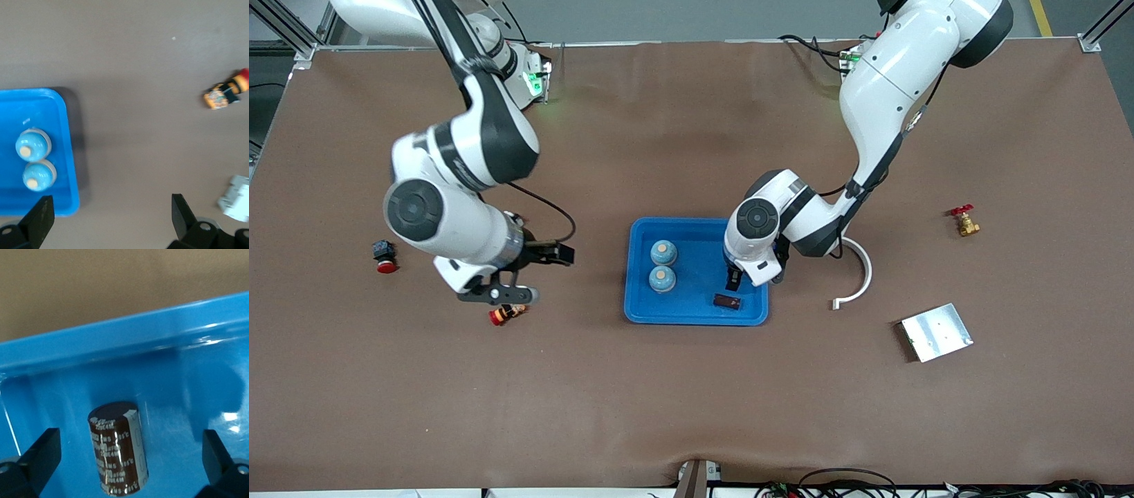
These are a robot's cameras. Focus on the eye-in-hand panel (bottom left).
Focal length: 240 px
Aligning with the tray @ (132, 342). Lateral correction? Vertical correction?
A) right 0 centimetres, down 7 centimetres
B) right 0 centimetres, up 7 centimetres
B) right 0 centimetres, up 7 centimetres
